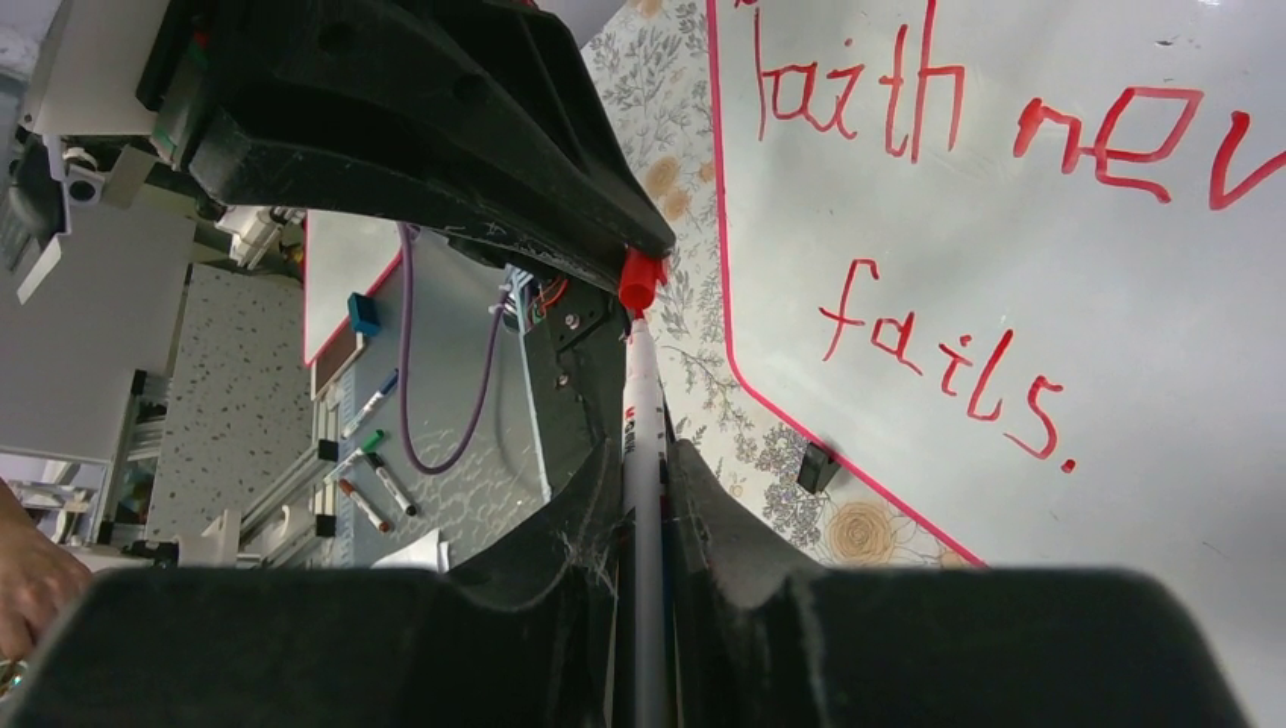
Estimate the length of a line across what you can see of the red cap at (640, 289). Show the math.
True size ≈ 1.7 cm
Opposite edges: (636, 310), (648, 258)
Size in pixels = √((648 − 636)² + (310 − 258)²) = 53 px
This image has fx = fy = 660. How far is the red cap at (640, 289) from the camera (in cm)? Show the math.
Distance = focal length × true size ÷ size in pixels = 660 × 1.7 ÷ 53 = 21.2 cm
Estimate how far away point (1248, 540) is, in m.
0.20
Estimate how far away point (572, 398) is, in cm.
58.3
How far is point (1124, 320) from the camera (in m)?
0.21
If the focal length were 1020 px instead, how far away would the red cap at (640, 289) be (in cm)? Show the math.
Distance = focal length × true size ÷ size in pixels = 1020 × 1.7 ÷ 53 = 32.7 cm
